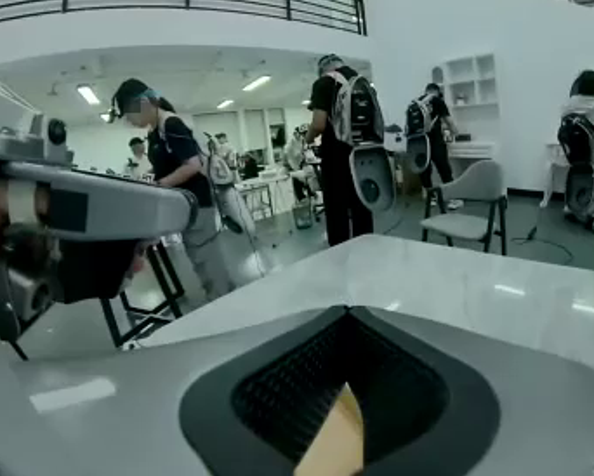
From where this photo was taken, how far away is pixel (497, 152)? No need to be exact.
92 in
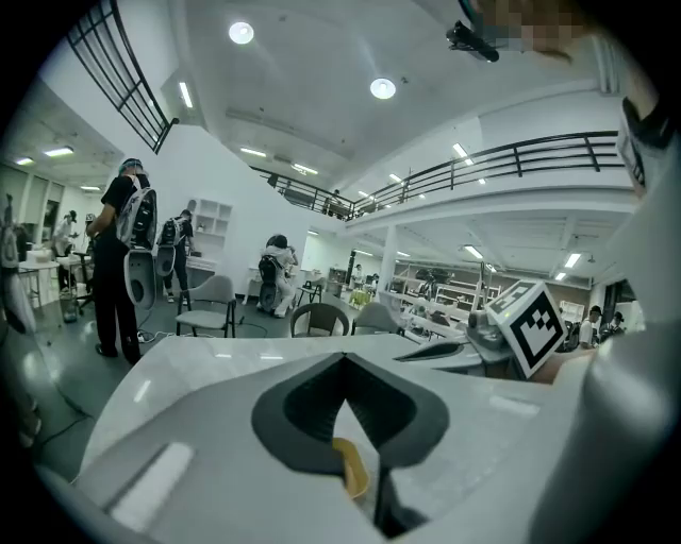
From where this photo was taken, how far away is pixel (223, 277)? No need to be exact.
54 in
